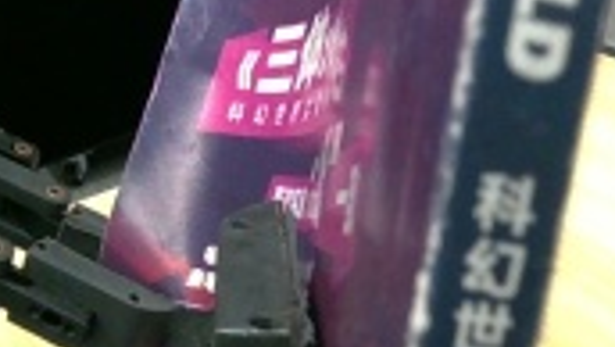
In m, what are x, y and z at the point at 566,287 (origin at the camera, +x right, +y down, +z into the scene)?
(0.110, 0.049, 0.338)

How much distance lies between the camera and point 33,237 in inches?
8.47

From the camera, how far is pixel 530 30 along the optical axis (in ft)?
0.143

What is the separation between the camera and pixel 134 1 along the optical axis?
1389mm

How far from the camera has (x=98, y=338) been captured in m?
0.187

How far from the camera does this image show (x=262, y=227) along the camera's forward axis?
0.111 m

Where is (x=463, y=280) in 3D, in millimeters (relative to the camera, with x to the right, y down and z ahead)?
(9, 6, 46)

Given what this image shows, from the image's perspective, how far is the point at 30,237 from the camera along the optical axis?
213 millimetres

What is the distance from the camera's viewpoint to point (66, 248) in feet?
0.632

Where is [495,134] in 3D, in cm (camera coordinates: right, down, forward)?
(1.0, -0.2, 4.4)

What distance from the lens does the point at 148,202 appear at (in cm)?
19.6

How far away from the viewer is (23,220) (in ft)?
0.711
